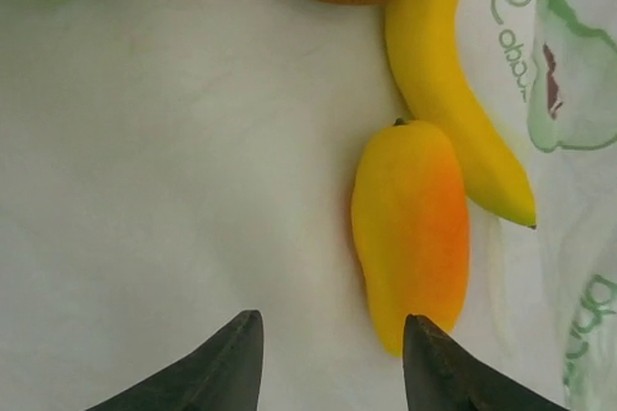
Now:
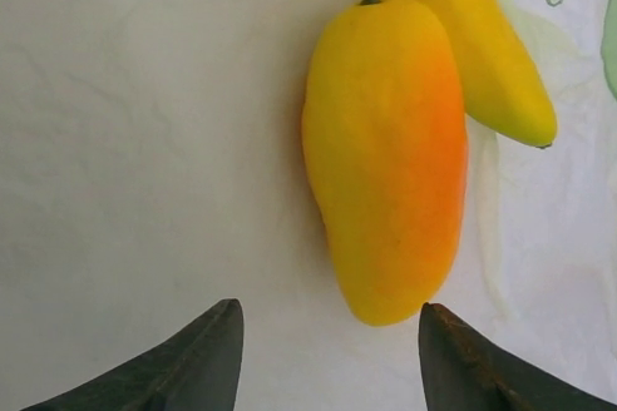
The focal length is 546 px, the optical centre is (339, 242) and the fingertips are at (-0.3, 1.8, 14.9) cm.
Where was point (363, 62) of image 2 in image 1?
[392, 159]
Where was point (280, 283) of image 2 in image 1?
[330, 319]
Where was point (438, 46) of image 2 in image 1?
[445, 151]
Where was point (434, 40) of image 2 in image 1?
[442, 147]
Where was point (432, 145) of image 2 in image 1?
[441, 216]
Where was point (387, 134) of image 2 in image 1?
[408, 207]
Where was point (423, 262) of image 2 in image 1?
[436, 303]
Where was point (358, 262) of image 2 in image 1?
[386, 301]
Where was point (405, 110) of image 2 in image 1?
[421, 191]
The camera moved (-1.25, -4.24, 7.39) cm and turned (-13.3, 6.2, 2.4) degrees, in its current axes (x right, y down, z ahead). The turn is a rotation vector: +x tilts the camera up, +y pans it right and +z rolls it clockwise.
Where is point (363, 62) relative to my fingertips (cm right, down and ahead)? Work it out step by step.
Same point in image 1: (392, 159)
Lens distortion: small
Without the rotation = (392, 159) rotated by (13.3, -6.2, -2.4) degrees = (328, 22)
Shift in y = 22 - 62 = -40 px
Pixels from centre = 22 - 242 = -220 px
Depth = (focal length * move down - pixels from centre * move ahead) / shift = (546 * (-4.24) - (-220) * 7.39) / (-40) = (-2315.04 - (-1625.8)) / (-40) = -689.24 / (-40) = 17.2 cm
Right of the camera = (x - centre x) * depth / focal length = (363 - 339) * 17.2 / 546 = 0.8 cm
Down from the camera = (y - centre y) * depth / focal length = (62 - 242) * 17.2 / 546 = -5.7 cm
From the fingertips = (right, down, depth) - fingertips = (0.8, -5.7, 17.2) - (-0.3, 1.8, 14.9) = (1.1, -7.5, 2.3) cm
If I closed now, would that point be between the fingertips? no
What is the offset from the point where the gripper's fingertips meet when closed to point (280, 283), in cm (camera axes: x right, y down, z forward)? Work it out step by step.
Same point in image 1: (330, 319)
Lens distortion: small
Without the rotation = (330, 319) rotated by (13.3, -6.2, -2.4) degrees = (271, 193)
Shift in y = 193 - 283 = -90 px
Pixels from centre = 193 - 242 = -49 px
Depth = (focal length * move down - pixels from centre * move ahead) / shift = (546 * (-4.24) - (-49) * 7.39) / (-90) = (-2315.04 - (-362.11)) / (-90) = -1952.93 / (-90) = 21.7 cm
Right of the camera = (x - centre x) * depth / focal length = (280 - 339) * 21.7 / 546 = -2.3 cm
Down from the camera = (y - centre y) * depth / focal length = (283 - 242) * 21.7 / 546 = 1.6 cm
From the fingertips = (right, down, depth) - fingertips = (-2.3, 1.6, 21.7) - (-0.3, 1.8, 14.9) = (-2.0, -0.2, 6.8) cm
If I closed now, would that point be between the fingertips? no
